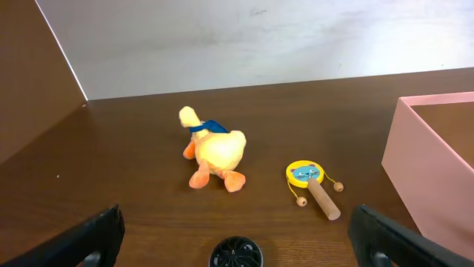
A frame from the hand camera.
[request] Is the yellow plush duck near (216, 147) left or right of the gripper, and by how much? Measure in cm. Answer in a sentence.
[reply] The lateral shift required before the jaws line up with the yellow plush duck near (216, 147) is 3.0 cm left.
[request] Should the arm shift up or down, in the image from its camera, to be aimed at the black disc near (235, 253)? Answer in a sentence.
[reply] Aiming the end effector at the black disc near (235, 253) requires, in the camera image, a move down.
[request] How far ahead of the fingertips, along the gripper's axis, is the black disc near (235, 253)? Measure in cm. Answer in a sentence.
[reply] Moving straight along its axis, the tool tip reaches the level of the black disc near (235, 253) after 8.8 cm.
[request] how far in front of the tool tip is the yellow plush duck near (216, 147), along the approach
Measure in cm. Answer in a sentence.
[reply] The forward distance from the fingertips along the gripper's pointing direction to the yellow plush duck near (216, 147) is 22.2 cm.
